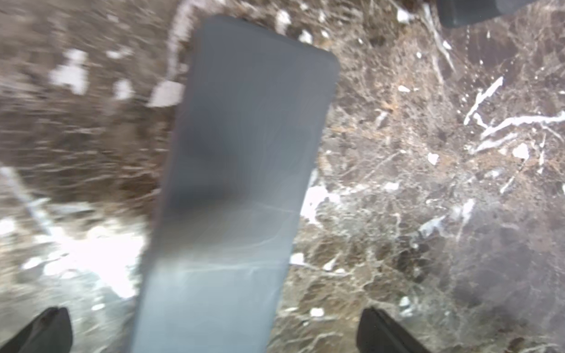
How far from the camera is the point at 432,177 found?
0.22m

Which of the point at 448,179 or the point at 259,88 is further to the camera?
the point at 448,179

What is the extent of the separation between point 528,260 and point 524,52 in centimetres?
14.1

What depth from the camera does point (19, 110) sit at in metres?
0.12

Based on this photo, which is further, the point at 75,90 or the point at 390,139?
the point at 390,139

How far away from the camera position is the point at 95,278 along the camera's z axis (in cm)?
14.6

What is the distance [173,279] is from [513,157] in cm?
23.7

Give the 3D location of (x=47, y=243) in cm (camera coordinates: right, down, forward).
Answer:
(-11.5, 3.1, 13.2)

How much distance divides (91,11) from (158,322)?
14.5 centimetres

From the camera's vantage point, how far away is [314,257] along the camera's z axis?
0.20 meters

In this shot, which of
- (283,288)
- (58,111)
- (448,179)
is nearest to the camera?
(58,111)

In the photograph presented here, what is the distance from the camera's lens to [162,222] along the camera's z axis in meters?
0.14

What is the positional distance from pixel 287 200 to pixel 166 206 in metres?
0.06

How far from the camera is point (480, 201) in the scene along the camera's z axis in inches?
9.65

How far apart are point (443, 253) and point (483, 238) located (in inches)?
1.33

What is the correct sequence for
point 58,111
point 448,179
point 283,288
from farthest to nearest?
point 448,179
point 283,288
point 58,111

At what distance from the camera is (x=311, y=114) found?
163 millimetres

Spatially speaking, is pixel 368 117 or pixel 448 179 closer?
pixel 368 117

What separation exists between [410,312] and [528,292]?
10.5 cm

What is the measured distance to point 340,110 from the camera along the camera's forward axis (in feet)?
0.61

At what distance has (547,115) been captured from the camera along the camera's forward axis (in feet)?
0.83

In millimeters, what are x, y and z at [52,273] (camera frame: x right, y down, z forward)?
(-114, 46, 136)

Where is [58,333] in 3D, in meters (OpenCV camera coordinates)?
(-0.064, 0.043, 0.080)
